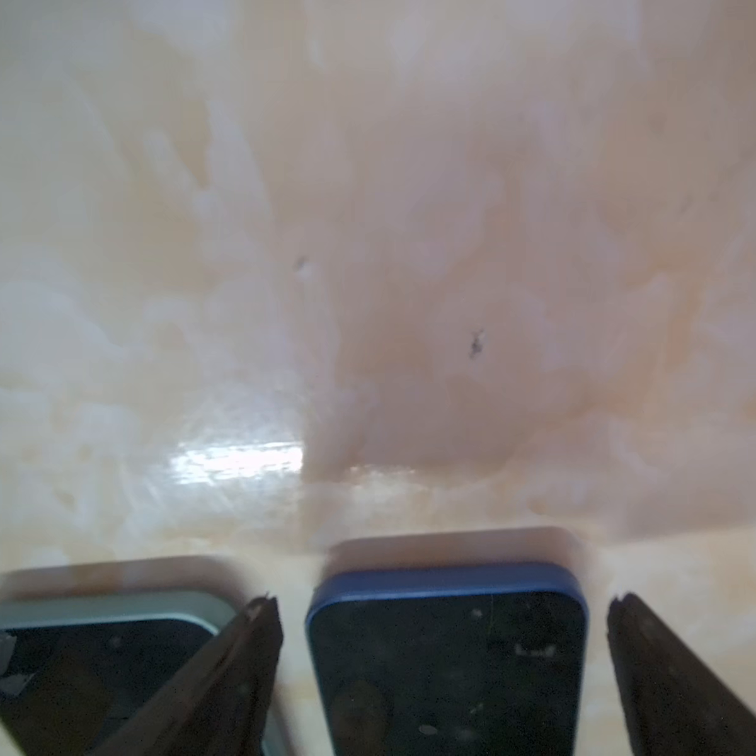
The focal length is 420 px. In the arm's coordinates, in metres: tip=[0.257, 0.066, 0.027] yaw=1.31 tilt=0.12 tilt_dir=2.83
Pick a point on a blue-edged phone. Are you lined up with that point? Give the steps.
Blue-edged phone: pixel (447, 652)
Spot straight below the gripper: (436, 580)
Gap right in the image ≈ 0.003 m
Gap up in the image ≈ -0.022 m
Image right, in the arm's axes = (cos(yaw), sin(yaw)) = (cos(1.31), sin(1.31)) = (0.258, 0.966)
Image up, in the arm's axes = (-sin(yaw), cos(yaw)) = (-0.966, 0.258)
Move = gap right · image right + gap up · image up = 0.003 · (0.258, 0.966) + (-0.022) · (-0.966, 0.258) = (0.022, -0.003) m
Goal = tip + move = (0.257, 0.066) + (0.022, -0.003) = (0.279, 0.063) m
Length of the move = √(0.022² + (-0.003)²) = 0.022 m
Lined up (within 0.02 m)? 0.022 ≥ 0.02, so no
